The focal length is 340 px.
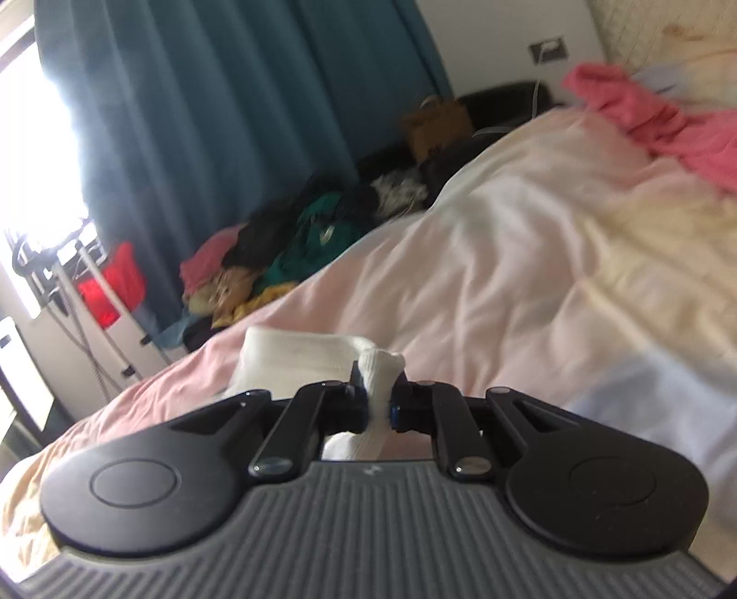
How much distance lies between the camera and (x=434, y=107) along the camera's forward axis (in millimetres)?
1215

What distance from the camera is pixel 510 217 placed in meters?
0.377

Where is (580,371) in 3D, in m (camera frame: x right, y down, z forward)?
(0.146, 0.060, 0.207)

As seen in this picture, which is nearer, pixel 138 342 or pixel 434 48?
pixel 138 342

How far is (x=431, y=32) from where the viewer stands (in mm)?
1372

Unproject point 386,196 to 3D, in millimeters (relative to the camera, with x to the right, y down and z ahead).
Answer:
(39, -304, 1115)

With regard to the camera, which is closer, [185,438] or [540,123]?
[185,438]

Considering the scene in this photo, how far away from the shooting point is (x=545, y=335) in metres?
0.249

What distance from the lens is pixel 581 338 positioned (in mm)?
228

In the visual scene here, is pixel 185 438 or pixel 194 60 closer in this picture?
pixel 185 438

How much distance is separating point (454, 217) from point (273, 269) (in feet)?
2.229

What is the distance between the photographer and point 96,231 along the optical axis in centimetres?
109.2

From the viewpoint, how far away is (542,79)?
3.404ft

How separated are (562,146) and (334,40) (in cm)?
132.0

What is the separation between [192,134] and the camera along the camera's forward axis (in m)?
1.195

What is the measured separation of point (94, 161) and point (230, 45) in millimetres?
782

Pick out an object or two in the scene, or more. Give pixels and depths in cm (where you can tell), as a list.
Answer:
- pink garment [668,120]
- pink-and-cream bedding [529,277]: 30.0 cm

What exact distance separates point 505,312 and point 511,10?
1339 millimetres
